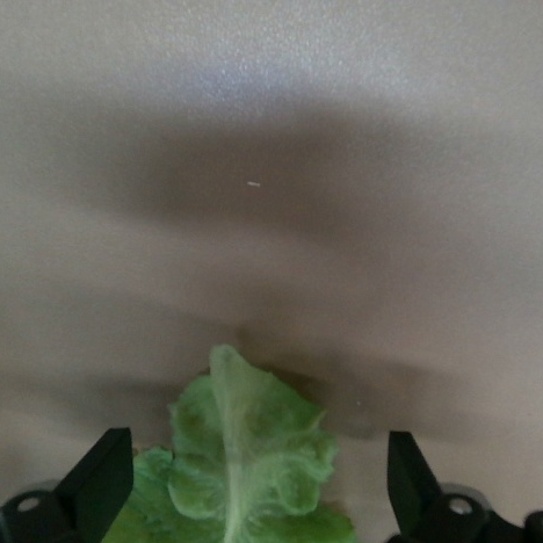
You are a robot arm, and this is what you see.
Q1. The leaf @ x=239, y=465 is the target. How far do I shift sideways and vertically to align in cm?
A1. left 0.8cm, down 0.4cm

